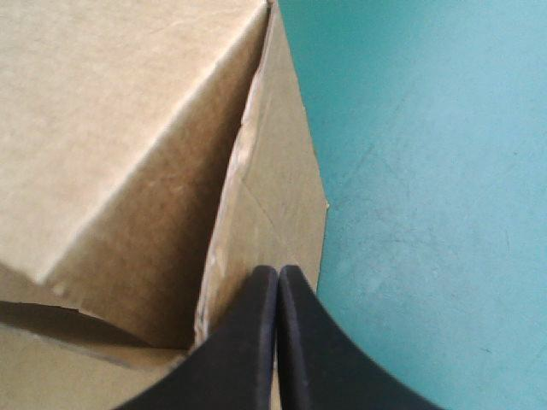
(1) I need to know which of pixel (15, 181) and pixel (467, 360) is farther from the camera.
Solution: Pixel (467, 360).
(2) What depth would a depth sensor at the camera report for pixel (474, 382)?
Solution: Approx. 9.1 inches.
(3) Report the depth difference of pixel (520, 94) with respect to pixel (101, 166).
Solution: Approx. 7.0 inches.
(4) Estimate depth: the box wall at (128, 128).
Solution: Approx. 4.2 inches.
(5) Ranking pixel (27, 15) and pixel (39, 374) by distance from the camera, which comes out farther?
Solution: Pixel (39, 374).
